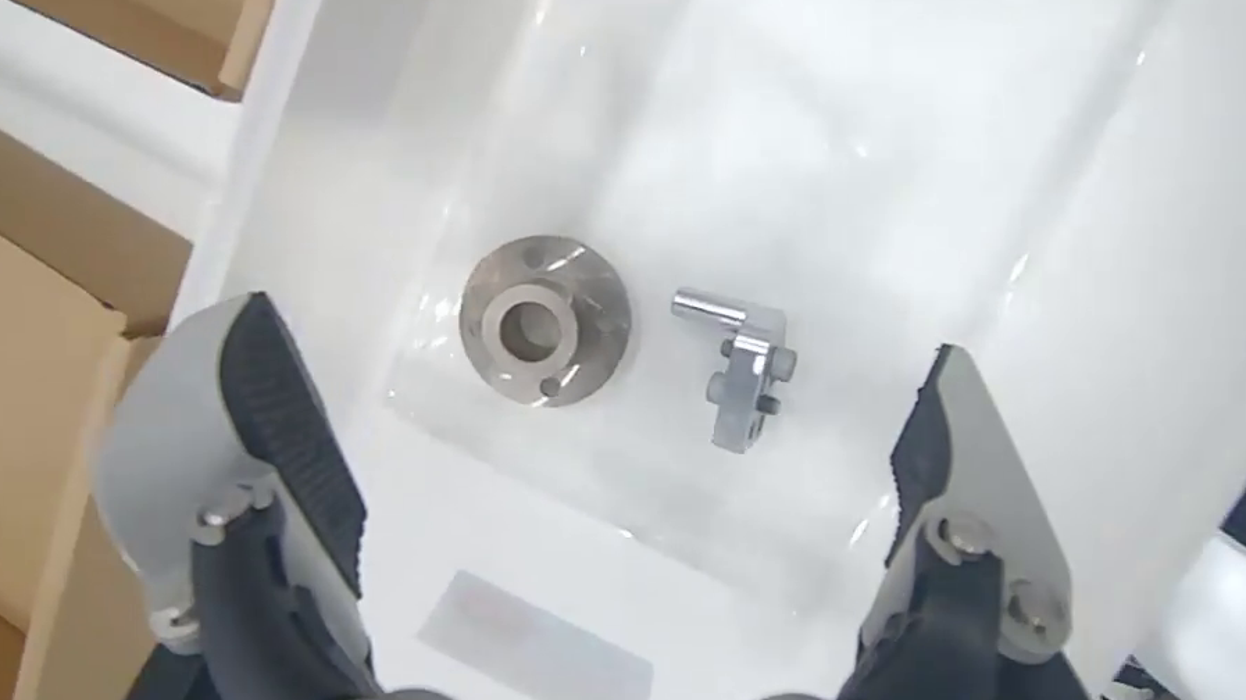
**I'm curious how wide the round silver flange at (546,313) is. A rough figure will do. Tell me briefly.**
Best guess: 5 cm.

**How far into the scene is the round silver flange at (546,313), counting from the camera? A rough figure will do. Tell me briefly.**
About 20 cm from the camera.

